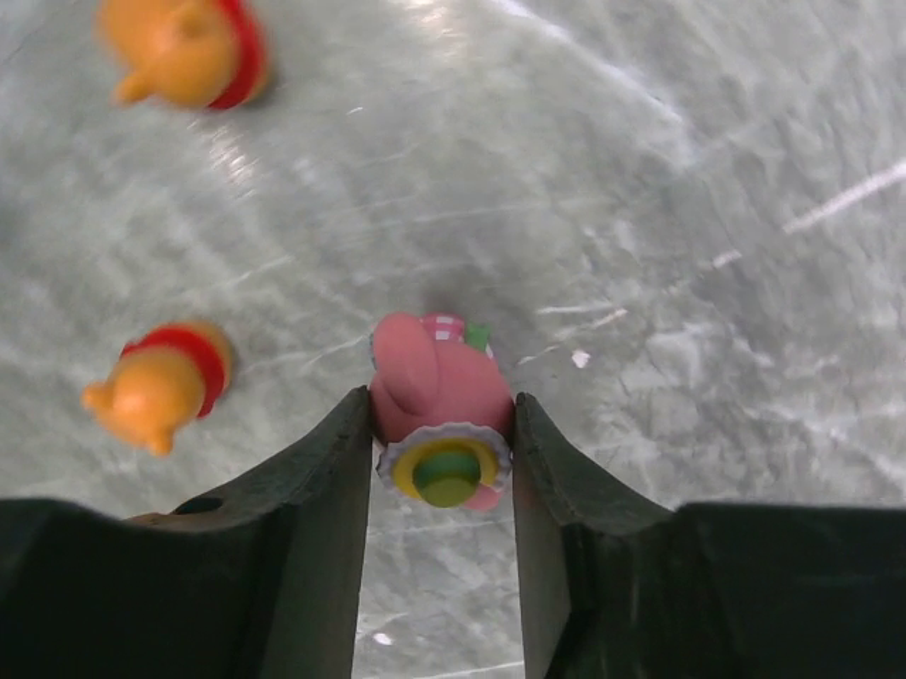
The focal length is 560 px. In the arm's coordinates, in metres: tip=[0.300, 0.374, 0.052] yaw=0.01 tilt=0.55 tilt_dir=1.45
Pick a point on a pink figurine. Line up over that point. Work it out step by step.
Pink figurine: pixel (442, 399)
Spot straight below the gripper: (444, 405)
Error right in the image ≈ -0.001 m
Error up in the image ≈ 0.009 m
Image right, in the arm's axes = (cos(yaw), sin(yaw)) = (cos(0.01), sin(0.01)) = (1.000, 0.010)
Image up, in the arm's axes = (-sin(yaw), cos(yaw)) = (-0.010, 1.000)
Move = error right × image right + error up × image up = -0.001 × (1.000, 0.010) + 0.009 × (-0.010, 1.000) = (-0.001, 0.009) m
Goal = tip + move = (0.300, 0.374) + (-0.001, 0.009) = (0.299, 0.383) m
Length of the move = √((-0.001)² + 0.009²) = 0.009 m
Lined up to begin with (within 0.02 m)? 0.009 < 0.02, so yes
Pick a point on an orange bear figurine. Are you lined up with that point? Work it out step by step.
Orange bear figurine: pixel (167, 378)
Spot straight below the gripper: (444, 405)
Error right in the image ≈ -0.069 m
Error up in the image ≈ 0.012 m
Image right, in the arm's axes = (cos(yaw), sin(yaw)) = (cos(0.01), sin(0.01)) = (1.000, 0.010)
Image up, in the arm's axes = (-sin(yaw), cos(yaw)) = (-0.010, 1.000)
Move = error right × image right + error up × image up = -0.069 × (1.000, 0.010) + 0.012 × (-0.010, 1.000) = (-0.069, 0.011) m
Goal = tip + move = (0.300, 0.374) + (-0.069, 0.011) = (0.231, 0.385) m
Length of the move = √((-0.069)² + 0.011²) = 0.070 m
Lined up (within 0.02 m)? 0.070 ≥ 0.02, so no
